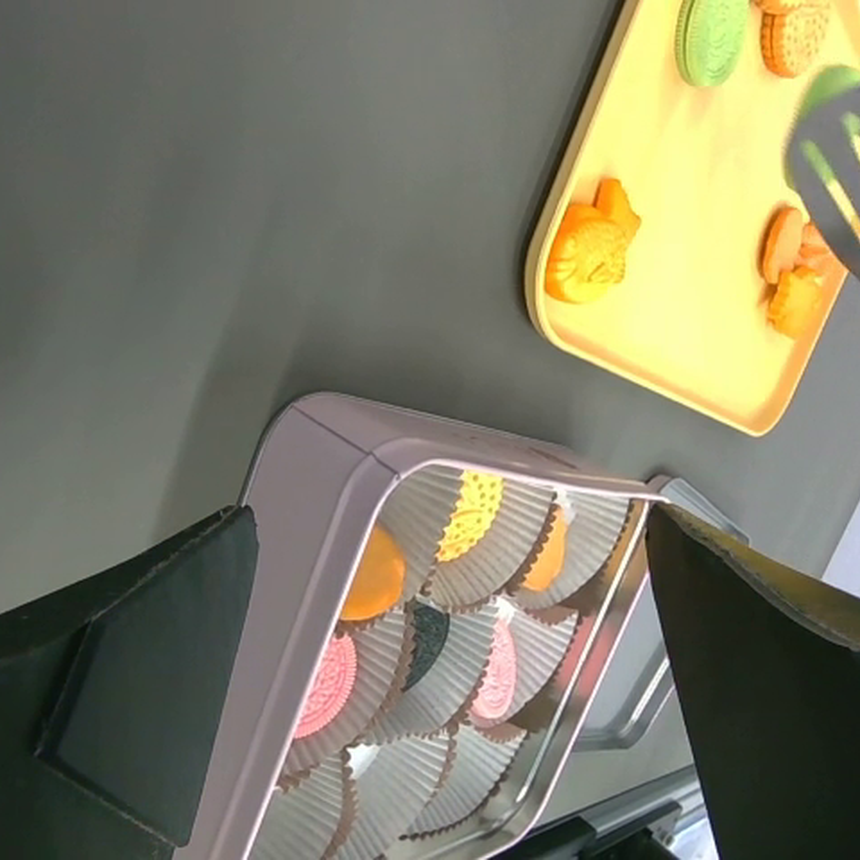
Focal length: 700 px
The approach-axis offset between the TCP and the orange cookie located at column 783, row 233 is 10.3 inches.
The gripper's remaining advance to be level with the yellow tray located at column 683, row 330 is 7.9 inches.
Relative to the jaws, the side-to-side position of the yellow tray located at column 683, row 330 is 4.9 inches right.
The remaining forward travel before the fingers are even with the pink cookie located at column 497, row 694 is 1.2 inches.
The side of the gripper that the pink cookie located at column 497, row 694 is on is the right.
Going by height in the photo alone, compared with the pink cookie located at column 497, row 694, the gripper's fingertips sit higher.
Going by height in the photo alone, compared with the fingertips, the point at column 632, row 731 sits lower.
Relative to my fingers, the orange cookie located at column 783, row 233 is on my right.
